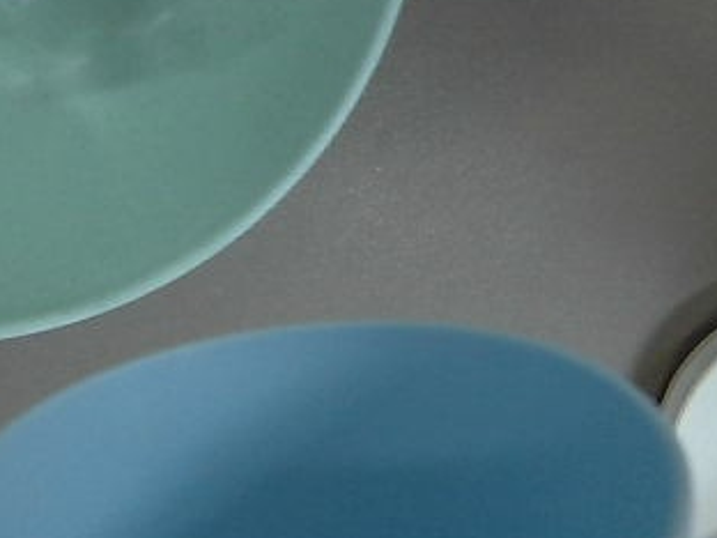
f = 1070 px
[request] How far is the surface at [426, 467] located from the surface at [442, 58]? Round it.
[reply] Roughly 11 cm.
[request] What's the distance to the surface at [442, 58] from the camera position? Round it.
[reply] Roughly 26 cm.
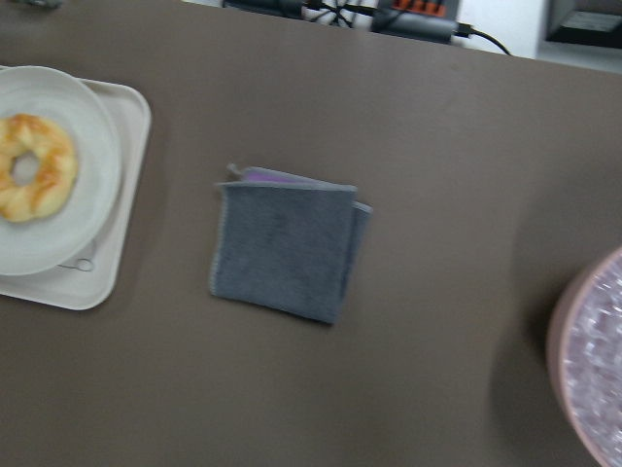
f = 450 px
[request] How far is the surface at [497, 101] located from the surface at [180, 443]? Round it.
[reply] Roughly 43 cm.
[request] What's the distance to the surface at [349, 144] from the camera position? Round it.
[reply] Roughly 42 cm.
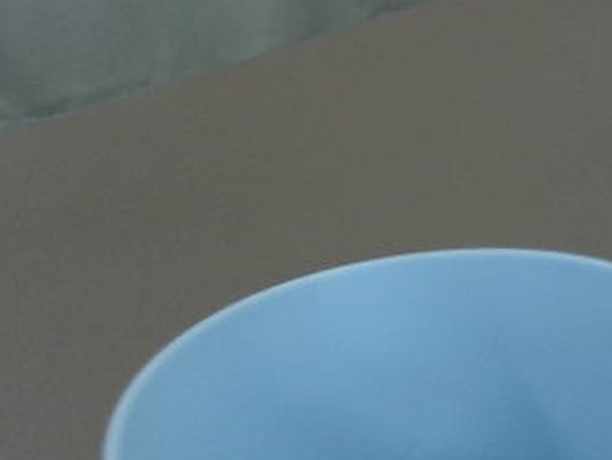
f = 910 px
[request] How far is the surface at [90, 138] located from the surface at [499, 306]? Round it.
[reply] Roughly 46 cm.
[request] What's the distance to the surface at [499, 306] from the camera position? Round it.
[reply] Roughly 18 cm.
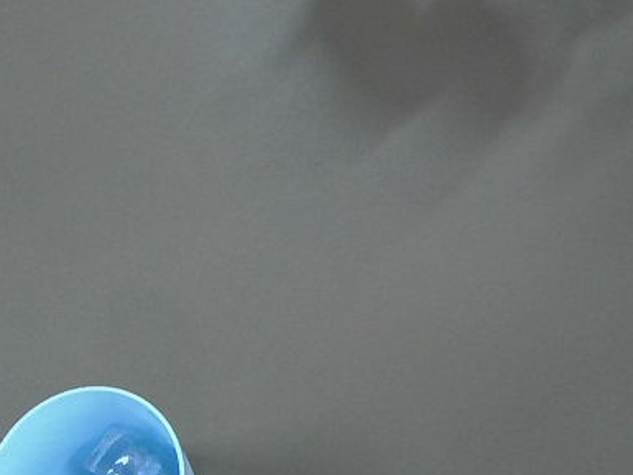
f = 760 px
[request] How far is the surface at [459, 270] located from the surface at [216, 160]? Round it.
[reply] Roughly 15 cm.
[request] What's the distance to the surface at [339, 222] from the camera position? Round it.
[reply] Roughly 42 cm.
